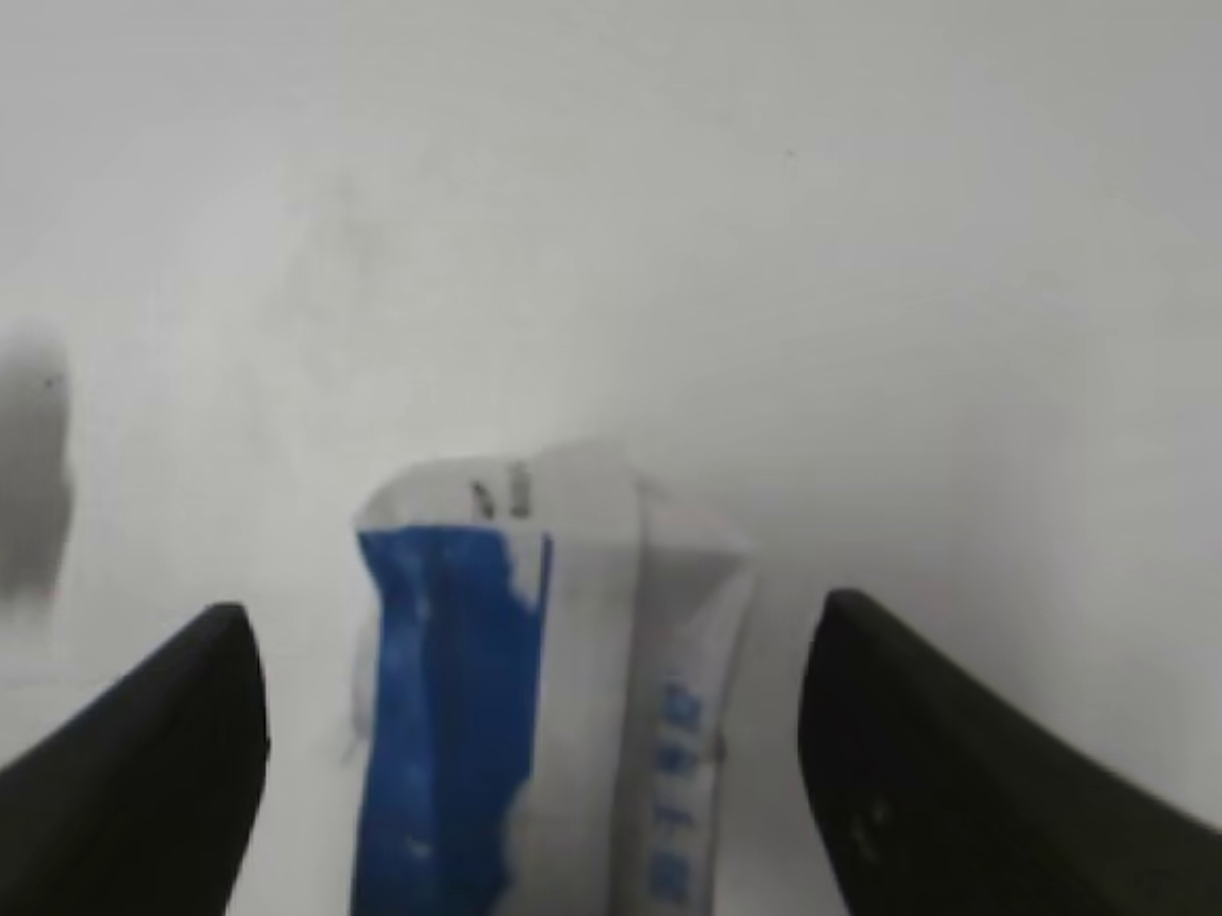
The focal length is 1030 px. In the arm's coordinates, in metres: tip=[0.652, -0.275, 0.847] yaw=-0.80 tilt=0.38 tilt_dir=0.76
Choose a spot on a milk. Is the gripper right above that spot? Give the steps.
Milk: at (537, 720)
Spot straight below the gripper: (541, 685)
Error right in the picture ≈ -0.001 m
Error up in the picture ≈ 0.008 m (measured parallel to the ground, though from here the point appears below the landing spot)
Picture right, in the arm's axes = (cos(yaw), sin(yaw)) = (cos(-0.80), sin(-0.80)) = (0.697, -0.717)
Picture up, in the arm's axes = (-sin(yaw), cos(yaw)) = (0.717, 0.697)
Move = error right · picture right + error up · picture up = -0.001 · (0.697, -0.717) + 0.008 · (0.717, 0.697) = (0.005, 0.006) m
Goal = tip + move = (0.652, -0.275) + (0.005, 0.006) = (0.657, -0.269) m
Distance to move = √(0.005² + 0.006²) = 0.008 m
Lined up (within 0.02 m)? 0.008 < 0.02, so yes
